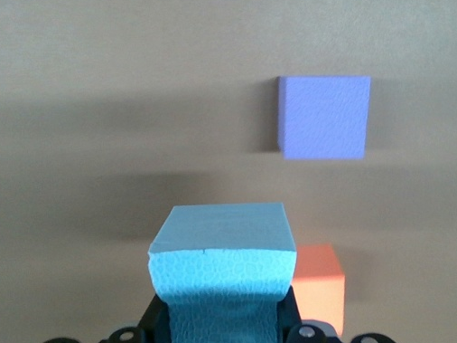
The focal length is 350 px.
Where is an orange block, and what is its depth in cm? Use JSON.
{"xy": [317, 283], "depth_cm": 29.3}
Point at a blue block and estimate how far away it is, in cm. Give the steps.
Location: (221, 265)
Opposite edges: (159, 295), (286, 291)
Apparent size = sqrt((286 - 159)^2 + (295 - 291)^2) = 127 px
Real size ≈ 5.2 cm
Depth = focal length * real size / apparent size = 350 * 5.2 / 127 = 14.3 cm
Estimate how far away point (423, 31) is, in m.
0.28
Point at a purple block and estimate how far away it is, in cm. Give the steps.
Location: (323, 110)
Opposite edges: (324, 76), (324, 158)
Apparent size = 158 - 76 = 82 px
Real size ≈ 5.8 cm
Depth = focal length * real size / apparent size = 350 * 5.8 / 82 = 24.8 cm
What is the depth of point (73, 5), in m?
0.28
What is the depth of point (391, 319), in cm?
37.1
